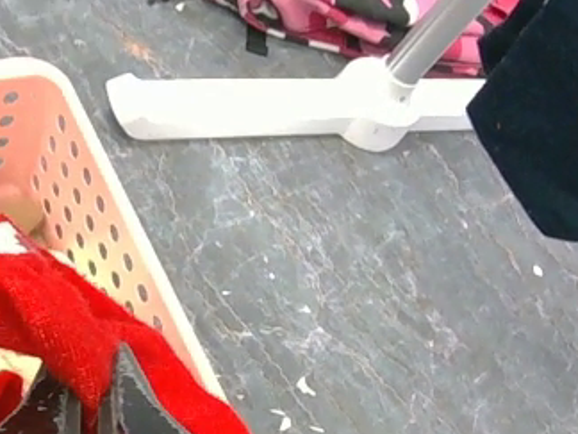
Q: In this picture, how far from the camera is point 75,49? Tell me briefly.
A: Along the camera's viewing axis, point 75,49 is 46.3 cm out.
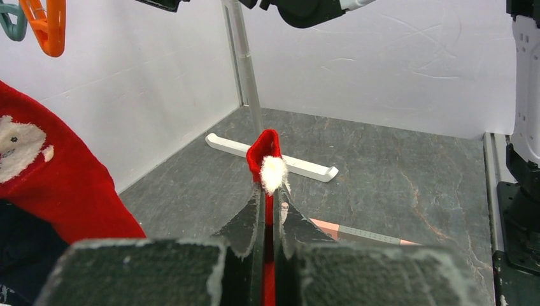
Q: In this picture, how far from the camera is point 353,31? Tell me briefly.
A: Along the camera's viewing axis, point 353,31 is 70.9 cm out.
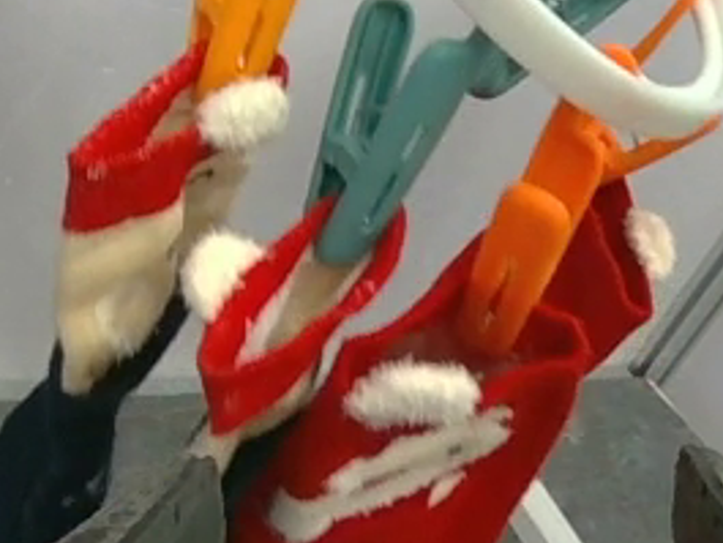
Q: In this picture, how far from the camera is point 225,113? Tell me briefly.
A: Along the camera's viewing axis, point 225,113 is 23.6 cm out.
